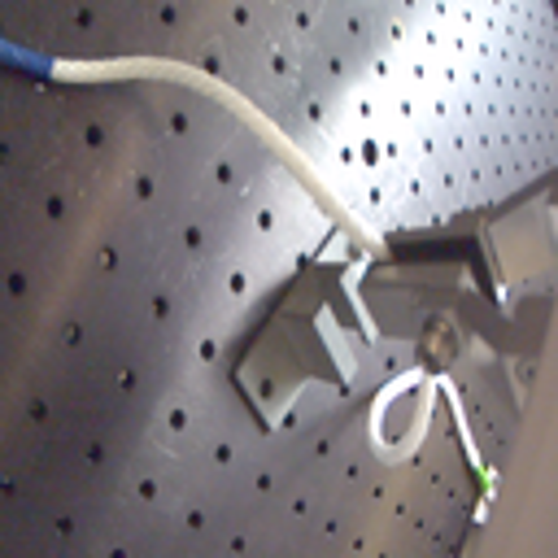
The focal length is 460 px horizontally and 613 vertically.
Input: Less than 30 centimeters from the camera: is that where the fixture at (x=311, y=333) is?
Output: Yep.
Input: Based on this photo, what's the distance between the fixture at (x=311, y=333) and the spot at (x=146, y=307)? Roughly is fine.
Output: Roughly 7 centimeters.
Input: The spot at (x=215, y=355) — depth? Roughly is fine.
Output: Roughly 19 centimeters.
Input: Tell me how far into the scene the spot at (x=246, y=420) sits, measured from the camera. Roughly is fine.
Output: Roughly 20 centimeters.
